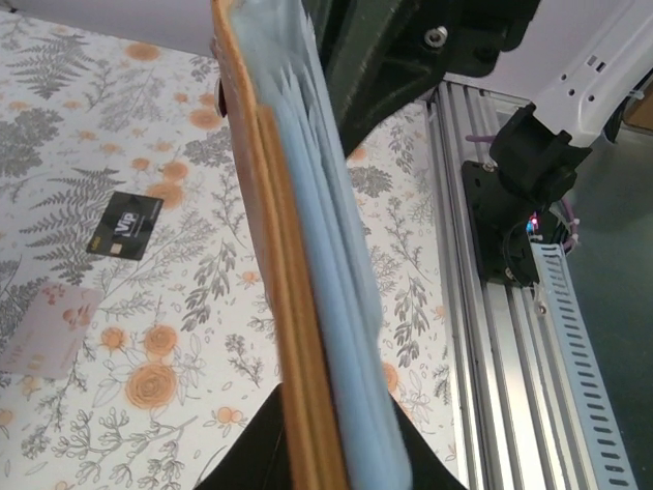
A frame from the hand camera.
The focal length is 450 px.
To get my fingers lined up with the pale pink card near (42, 346), which way and how far do I move sideways? Use cm.
Left 23.8 centimetres.
Relative to the gripper, how far over to the left or right is the black card near (122, 233)? Use cm.
Left 21.0 centimetres.
How far ahead along the tool axis is the pale pink card near (42, 346) from the TCP? Use cm.
About 22.5 centimetres.
Going 10 centimetres along the direction the fingers point: short of the black card near (122, 233) still?
Yep.
